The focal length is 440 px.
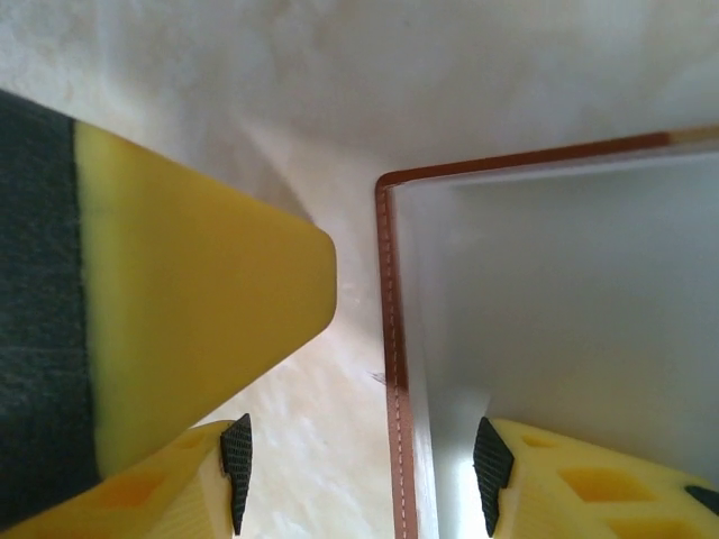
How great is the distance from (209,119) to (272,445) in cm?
11.9

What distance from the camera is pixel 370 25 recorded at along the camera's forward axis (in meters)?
0.108

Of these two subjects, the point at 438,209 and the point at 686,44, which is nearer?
the point at 686,44

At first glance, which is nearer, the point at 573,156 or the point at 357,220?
the point at 573,156

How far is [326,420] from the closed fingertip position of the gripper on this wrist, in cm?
4.7

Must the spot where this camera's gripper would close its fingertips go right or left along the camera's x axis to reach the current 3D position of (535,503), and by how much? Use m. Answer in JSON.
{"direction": "right", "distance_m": 0.025}

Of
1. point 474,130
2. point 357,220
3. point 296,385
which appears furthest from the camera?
point 296,385

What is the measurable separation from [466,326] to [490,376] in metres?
0.012

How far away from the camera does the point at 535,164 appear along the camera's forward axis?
0.287ft

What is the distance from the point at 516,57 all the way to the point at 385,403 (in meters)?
0.089

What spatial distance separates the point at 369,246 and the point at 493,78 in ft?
0.163

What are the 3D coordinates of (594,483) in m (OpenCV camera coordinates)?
(0.038, 0.034, 0.070)

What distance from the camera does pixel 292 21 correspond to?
12.4 cm

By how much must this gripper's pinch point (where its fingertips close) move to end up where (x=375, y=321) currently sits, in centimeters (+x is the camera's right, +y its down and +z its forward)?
(0.4, -2.3, 2.6)

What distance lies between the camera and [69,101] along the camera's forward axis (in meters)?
0.239

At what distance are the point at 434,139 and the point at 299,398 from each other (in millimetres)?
92

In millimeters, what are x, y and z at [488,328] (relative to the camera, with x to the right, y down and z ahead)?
(29, 12, 99)

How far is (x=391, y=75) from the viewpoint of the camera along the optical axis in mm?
106

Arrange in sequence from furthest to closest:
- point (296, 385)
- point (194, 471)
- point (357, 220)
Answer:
point (296, 385) > point (357, 220) > point (194, 471)

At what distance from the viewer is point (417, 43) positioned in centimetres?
10.0

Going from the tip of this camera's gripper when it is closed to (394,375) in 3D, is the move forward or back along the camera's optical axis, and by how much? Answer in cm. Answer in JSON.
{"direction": "forward", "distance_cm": 2.4}

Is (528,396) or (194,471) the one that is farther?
(528,396)

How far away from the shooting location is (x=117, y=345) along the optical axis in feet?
0.152

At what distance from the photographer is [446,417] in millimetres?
109

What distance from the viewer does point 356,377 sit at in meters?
0.127

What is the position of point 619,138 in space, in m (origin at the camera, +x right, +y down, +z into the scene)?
(0.046, -0.024, 0.077)

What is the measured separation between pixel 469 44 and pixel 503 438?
79mm
